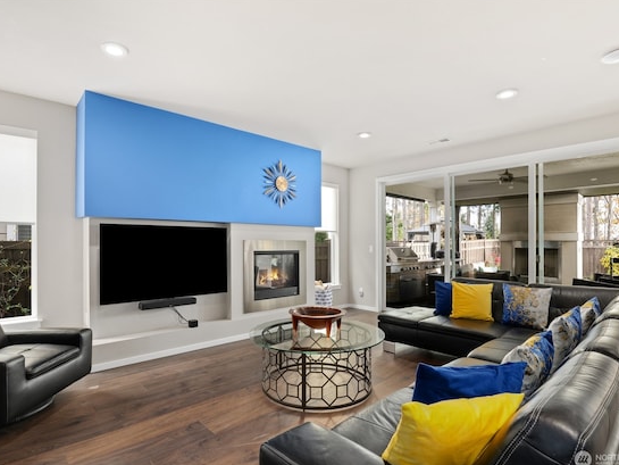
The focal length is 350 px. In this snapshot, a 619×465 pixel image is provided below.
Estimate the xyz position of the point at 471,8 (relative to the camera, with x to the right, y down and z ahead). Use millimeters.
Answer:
(997, -1380, 2248)

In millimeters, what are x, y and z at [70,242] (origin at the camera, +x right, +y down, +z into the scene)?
(-2485, 107, 3577)

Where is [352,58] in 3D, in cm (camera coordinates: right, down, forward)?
(33, -137, 283)

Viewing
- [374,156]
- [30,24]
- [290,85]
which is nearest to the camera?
[30,24]

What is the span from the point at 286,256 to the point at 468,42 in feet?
11.1

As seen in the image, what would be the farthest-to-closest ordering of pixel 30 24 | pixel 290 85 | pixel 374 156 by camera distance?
pixel 374 156, pixel 290 85, pixel 30 24

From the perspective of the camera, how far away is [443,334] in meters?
3.53

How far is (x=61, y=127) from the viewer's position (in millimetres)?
3564

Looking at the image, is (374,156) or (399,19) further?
(374,156)

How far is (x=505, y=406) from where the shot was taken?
1.09 meters

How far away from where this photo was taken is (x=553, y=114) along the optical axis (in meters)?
4.09

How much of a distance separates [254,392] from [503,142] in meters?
4.51

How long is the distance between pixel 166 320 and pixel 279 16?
332cm

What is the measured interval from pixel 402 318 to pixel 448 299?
59 cm

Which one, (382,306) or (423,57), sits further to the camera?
(382,306)

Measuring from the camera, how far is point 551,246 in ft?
15.3

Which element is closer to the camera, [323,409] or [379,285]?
[323,409]

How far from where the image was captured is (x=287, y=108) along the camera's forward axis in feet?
12.6

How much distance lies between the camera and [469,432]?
103 centimetres

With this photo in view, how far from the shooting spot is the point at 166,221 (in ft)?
13.2

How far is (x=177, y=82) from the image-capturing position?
319 centimetres

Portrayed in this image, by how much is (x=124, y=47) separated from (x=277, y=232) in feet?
9.68

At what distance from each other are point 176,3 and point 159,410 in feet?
9.13
